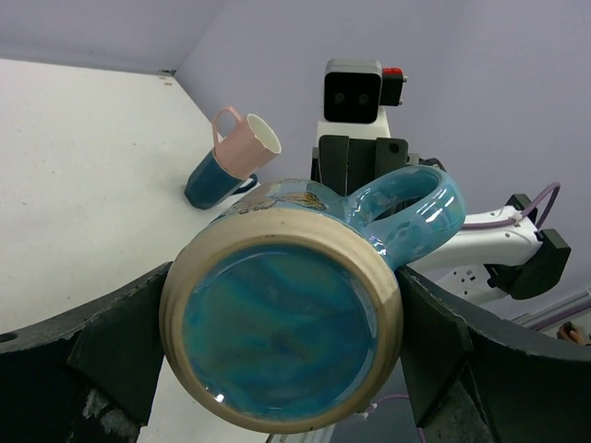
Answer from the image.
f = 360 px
the on-screen vertical direction for getting the light blue cup at x=271, y=341 to the blue handle at x=409, y=234 is up
Compared with the blue handle at x=409, y=234, the jaws are further to the left in the image.
To reach the light blue cup at x=271, y=341, the blue handle at x=409, y=234 would have to move horizontally in the image, toward the left.
